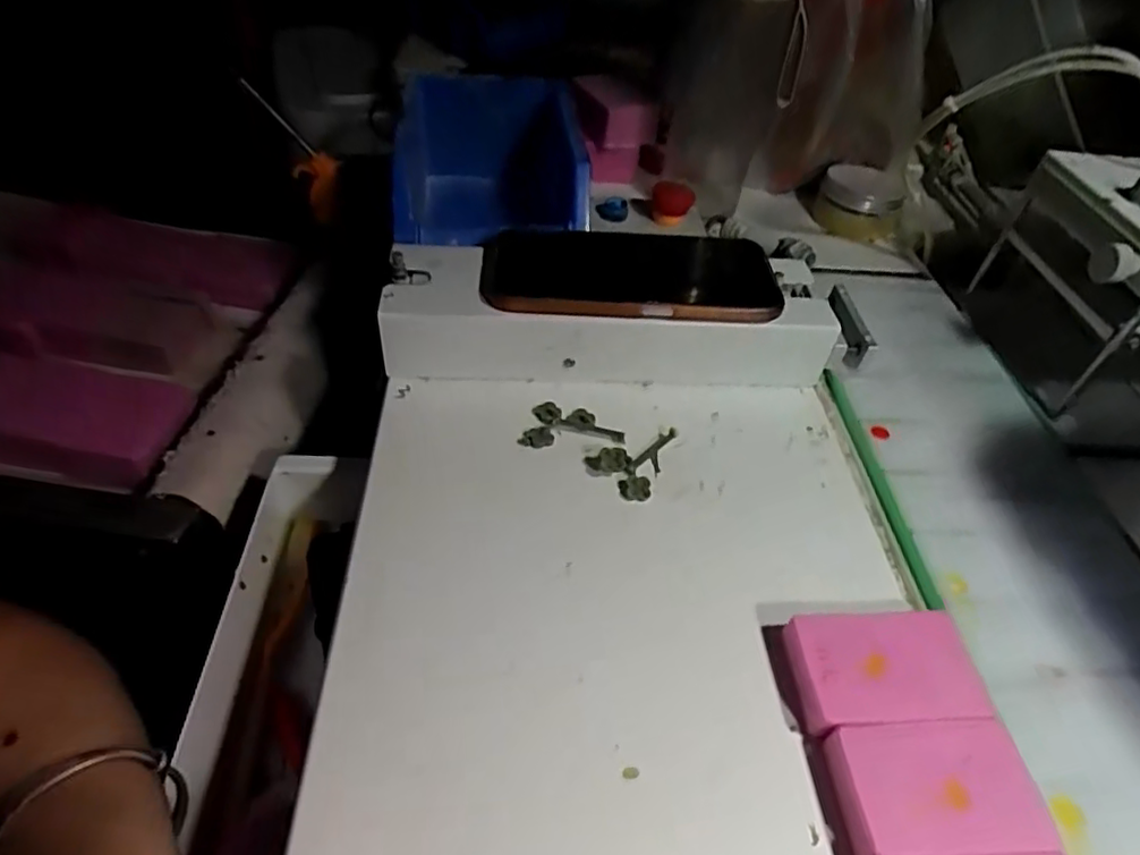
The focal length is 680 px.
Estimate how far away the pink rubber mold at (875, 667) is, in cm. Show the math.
Edges: (791, 676), (969, 656)
Actual size ~ 7.1 cm
Apparent size = sqrt((969 - 791)**2 + (676 - 656)**2) = 179 px
Distance = focal length * actual size / apparent size = 680 * 7.1 / 179 = 27.0 cm
